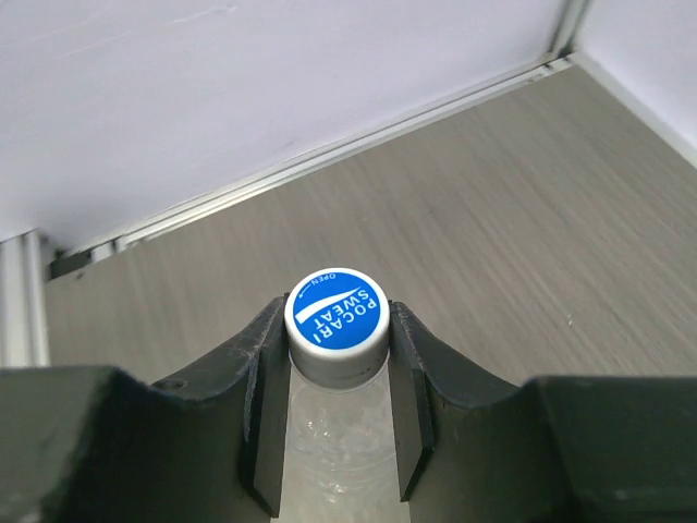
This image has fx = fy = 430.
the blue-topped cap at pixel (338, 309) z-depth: 4.7 inches.
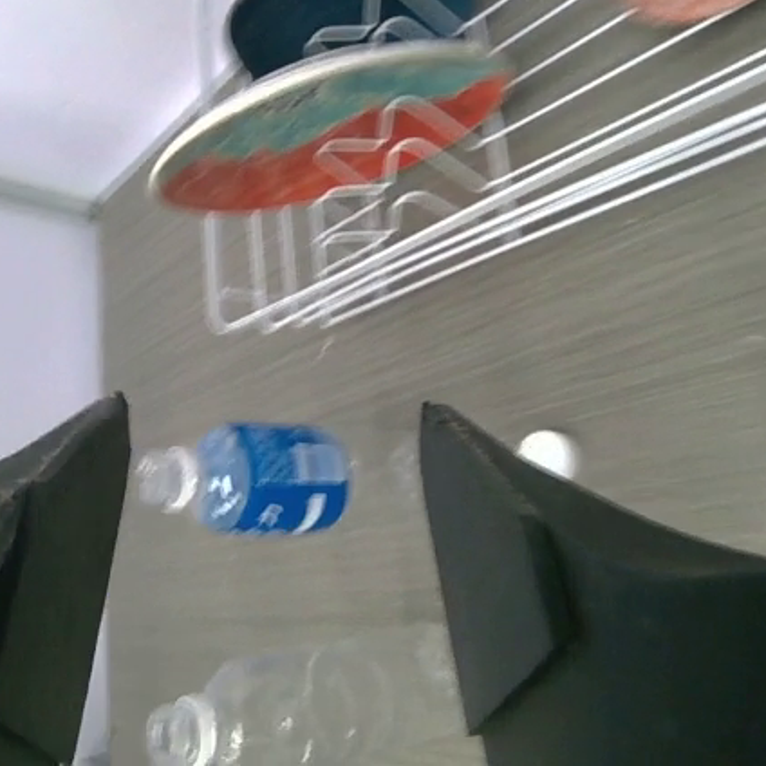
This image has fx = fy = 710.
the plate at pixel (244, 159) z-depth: 17.9 inches.
